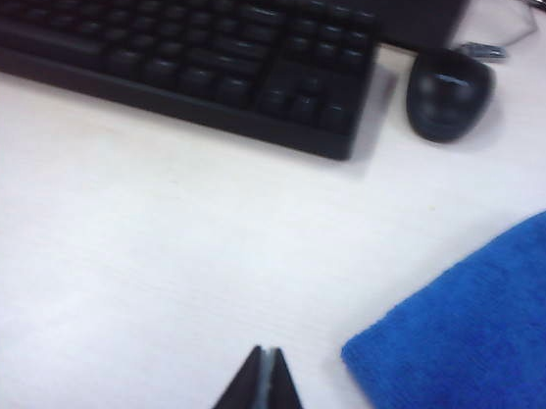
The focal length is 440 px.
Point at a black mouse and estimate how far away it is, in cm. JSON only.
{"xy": [451, 85], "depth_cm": 30.9}
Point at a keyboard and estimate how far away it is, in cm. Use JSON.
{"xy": [216, 51], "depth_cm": 30.1}
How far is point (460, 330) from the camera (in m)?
0.192
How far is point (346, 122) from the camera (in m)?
0.276
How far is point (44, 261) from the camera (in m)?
0.214
